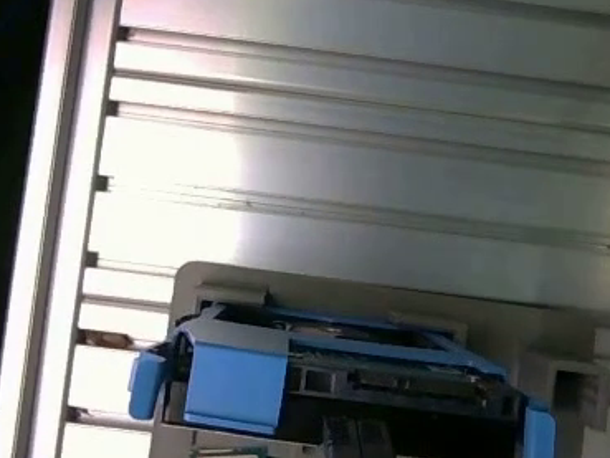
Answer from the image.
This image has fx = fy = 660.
The range from the camera to pixel (x=136, y=240) is 34cm.
Going straight from pixel (x=136, y=240) to pixel (x=242, y=15) covers 13cm.
The camera is separated from pixel (x=480, y=128) by 34cm.
Pixel (x=53, y=367) and pixel (x=73, y=205) sit about 8cm from each other.
The depth at pixel (x=490, y=101) is 34cm.
